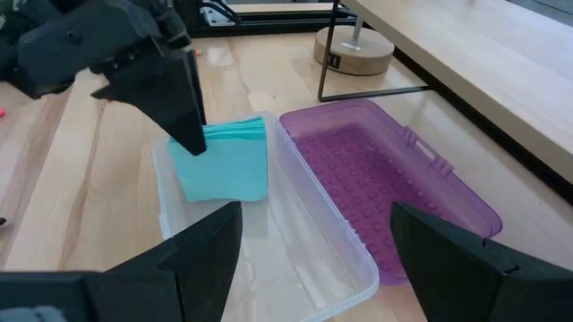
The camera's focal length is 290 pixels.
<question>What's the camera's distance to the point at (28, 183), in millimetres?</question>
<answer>279 mm</answer>
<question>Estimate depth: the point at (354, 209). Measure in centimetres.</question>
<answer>28 cm</answer>
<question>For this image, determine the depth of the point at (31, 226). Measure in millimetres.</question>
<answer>248 mm</answer>
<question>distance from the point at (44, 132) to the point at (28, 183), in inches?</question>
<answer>3 in</answer>
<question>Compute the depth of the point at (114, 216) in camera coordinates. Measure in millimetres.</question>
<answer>261 mm</answer>
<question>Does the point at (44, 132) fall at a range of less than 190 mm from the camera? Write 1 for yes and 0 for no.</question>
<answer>0</answer>
